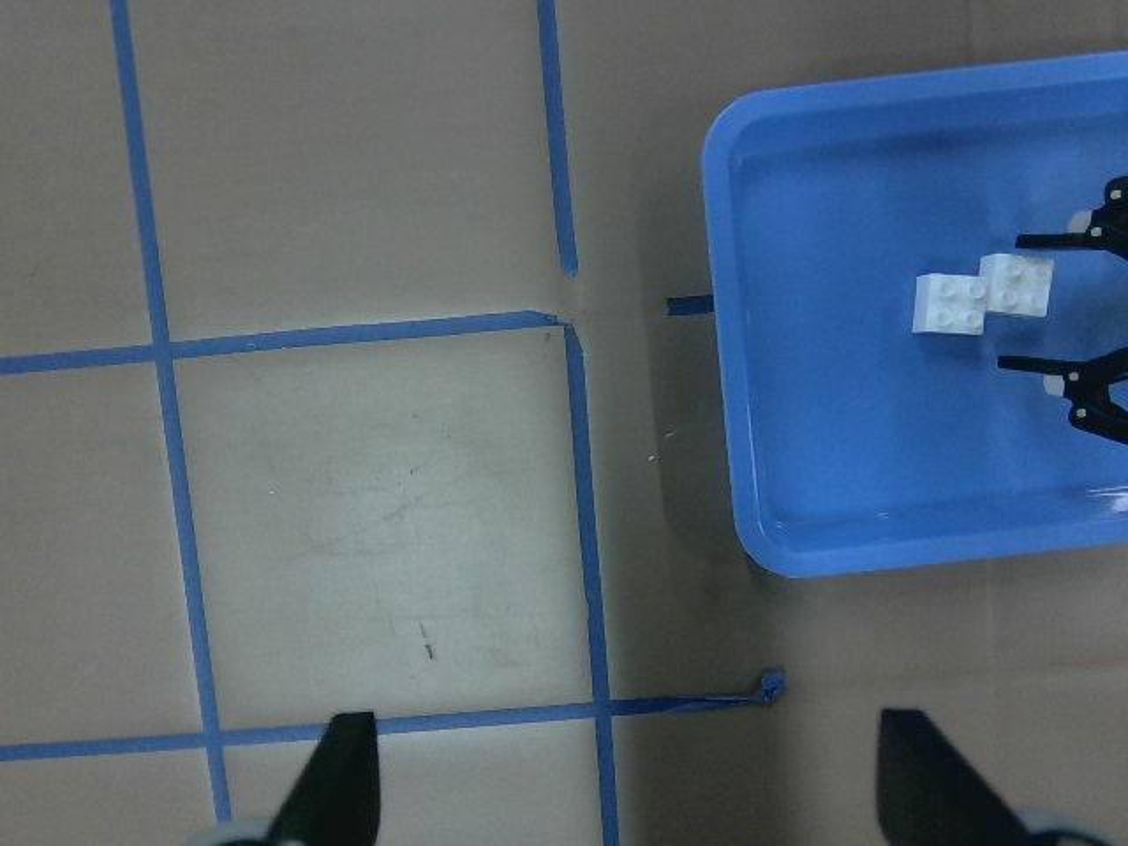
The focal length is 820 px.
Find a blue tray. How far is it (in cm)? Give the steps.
Position in the image: (887, 448)
Edge pixels: (911, 76), (956, 559)
Span in the image = √((956 - 911)² + (559 - 76)²) = 485 px
True span ≈ 26.1 cm
Distance = focal length · true span / span in the image = 820 · 26.1 / 485 = 44.1 cm
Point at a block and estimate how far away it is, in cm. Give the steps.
Position in the image: (949, 300)
Edge pixels: (916, 302), (986, 305)
Span in the image = √((986 - 916)² + (305 - 302)²) = 70 px
True span ≈ 3.7 cm
Distance = focal length · true span / span in the image = 820 · 3.7 / 70 = 43.3 cm
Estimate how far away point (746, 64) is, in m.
0.46
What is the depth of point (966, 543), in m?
0.45
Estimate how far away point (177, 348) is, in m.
0.48
